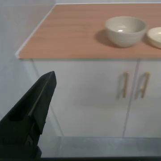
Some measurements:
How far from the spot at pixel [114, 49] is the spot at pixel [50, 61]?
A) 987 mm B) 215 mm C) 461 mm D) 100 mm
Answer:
B) 215 mm
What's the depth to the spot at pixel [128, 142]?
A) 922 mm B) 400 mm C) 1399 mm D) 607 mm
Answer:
A) 922 mm
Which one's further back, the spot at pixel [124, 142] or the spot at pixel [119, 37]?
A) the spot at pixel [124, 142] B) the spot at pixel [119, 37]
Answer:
A) the spot at pixel [124, 142]
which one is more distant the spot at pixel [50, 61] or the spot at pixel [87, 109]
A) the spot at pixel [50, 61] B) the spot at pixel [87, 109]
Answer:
B) the spot at pixel [87, 109]
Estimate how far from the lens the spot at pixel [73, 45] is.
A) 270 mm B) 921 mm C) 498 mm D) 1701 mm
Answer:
C) 498 mm
